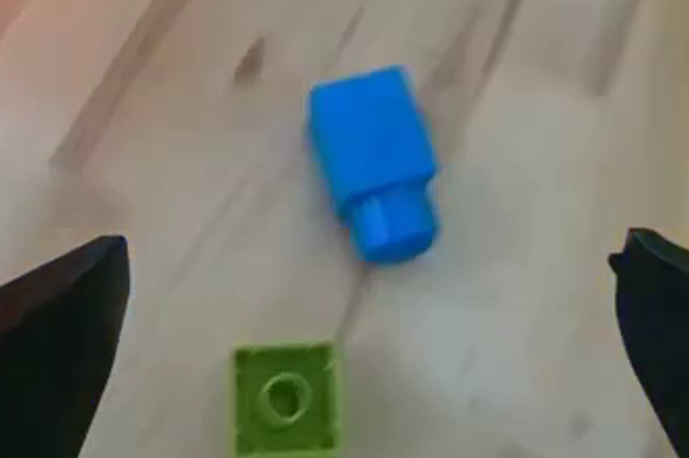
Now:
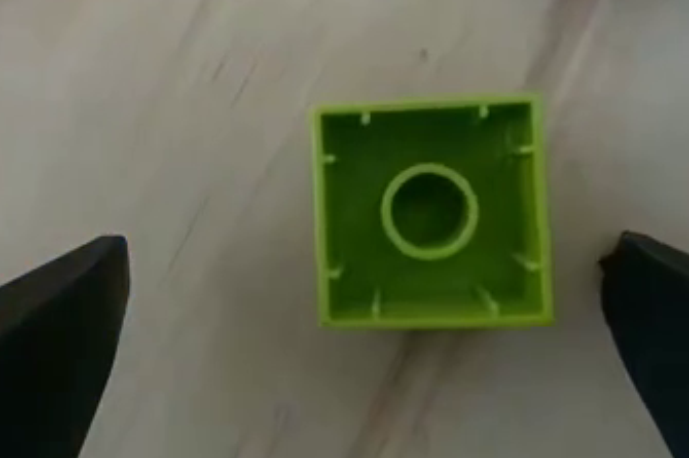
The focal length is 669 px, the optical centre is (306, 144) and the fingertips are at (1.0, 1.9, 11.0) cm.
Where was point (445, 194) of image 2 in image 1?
[294, 390]
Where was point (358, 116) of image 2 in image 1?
[250, 351]
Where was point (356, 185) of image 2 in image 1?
[251, 385]
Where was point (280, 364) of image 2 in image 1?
out of view
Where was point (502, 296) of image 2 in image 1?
[322, 439]
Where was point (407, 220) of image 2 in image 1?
[276, 404]
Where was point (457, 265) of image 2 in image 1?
[299, 427]
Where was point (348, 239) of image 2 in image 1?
[246, 414]
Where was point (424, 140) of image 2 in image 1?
[284, 361]
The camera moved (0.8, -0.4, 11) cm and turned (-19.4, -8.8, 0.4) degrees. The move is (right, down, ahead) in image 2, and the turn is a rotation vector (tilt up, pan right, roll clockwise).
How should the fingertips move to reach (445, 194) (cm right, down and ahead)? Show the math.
Match in image 1: (294, 390)
Lens distortion: small
With the camera's turn undone = (294, 390) rotated by (19.4, 8.8, -0.4) degrees = (397, 154)
Shift in x = 397 - 445 = -48 px
Pixels from centre = 397 - 306 = 91 px
Depth = (focal length * move right - pixels from centre * move ahead) / shift = (669 * 0.8 - 91 * 11) / (-48) = (535.2 - 1001) / (-48) = -465.8 / (-48) = 9.7 cm
Right of the camera = (x - centre x) * depth / focal length = (445 - 306) * 9.7 / 669 = 2.0 cm
Down from the camera = (y - centre y) * depth / focal length = (194 - 144) * 9.7 / 669 = 0.7 cm
Offset = (right, down, depth) - fingertips = (2.0, 0.7, 9.7) - (1.0, 1.9, 11.0) = (1.0, -1.2, -1.3) cm
Between the fingers? maybe
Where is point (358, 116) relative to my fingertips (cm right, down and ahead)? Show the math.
Match in image 1: (250, 351)
Lens distortion: small
With the camera's turn undone = (250, 351) rotated by (19.4, 8.8, -0.4) degrees = (355, 118)
Shift in x = 355 - 358 = -3 px, too small to triangulate
Depth: about 9.3 cm
Right of the camera = (x - centre x) * depth / focal length = (358 - 306) * 9.3 / 669 = 0.7 cm
Down from the camera = (y - centre y) * depth / focal length = (116 - 144) * 9.3 / 669 = -0.4 cm
Offset = (right, down, depth) - fingertips = (0.7, -0.4, 9.3) - (1.0, 1.9, 11.0) = (-0.3, -2.3, -1.7) cm
Between the fingers? no
